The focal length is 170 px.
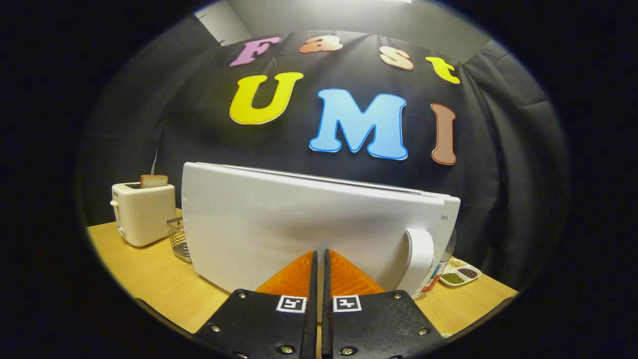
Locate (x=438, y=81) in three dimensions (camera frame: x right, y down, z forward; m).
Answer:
(0.586, -0.570, 0.529)

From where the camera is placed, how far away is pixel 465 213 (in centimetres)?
50.2

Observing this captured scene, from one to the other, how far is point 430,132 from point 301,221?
0.630 m

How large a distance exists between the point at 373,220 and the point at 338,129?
1.545ft

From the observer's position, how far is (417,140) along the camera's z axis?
1.716 feet

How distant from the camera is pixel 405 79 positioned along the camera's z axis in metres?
0.543

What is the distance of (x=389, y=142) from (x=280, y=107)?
0.420m

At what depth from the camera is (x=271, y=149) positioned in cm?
56.4

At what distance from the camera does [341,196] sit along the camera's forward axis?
0.467 feet

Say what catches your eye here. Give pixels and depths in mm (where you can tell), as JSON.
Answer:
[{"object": "small wire basket", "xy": [180, 240]}, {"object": "bottle", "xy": [439, 271], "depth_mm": 185}, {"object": "white microwave", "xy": [299, 219], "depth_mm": 148}, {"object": "cream toaster", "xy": [143, 212]}, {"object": "wooden table", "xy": [145, 273]}]

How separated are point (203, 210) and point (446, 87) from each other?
3.351ft

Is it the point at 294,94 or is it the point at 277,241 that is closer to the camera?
the point at 277,241

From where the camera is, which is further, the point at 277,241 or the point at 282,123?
the point at 282,123

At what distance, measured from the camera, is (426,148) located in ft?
1.711

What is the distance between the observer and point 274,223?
0.497ft

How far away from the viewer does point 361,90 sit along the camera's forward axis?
1.813 feet

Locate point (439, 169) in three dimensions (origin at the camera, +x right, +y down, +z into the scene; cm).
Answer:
(45.8, -4.8, 52.1)

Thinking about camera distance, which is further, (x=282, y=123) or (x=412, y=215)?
(x=282, y=123)
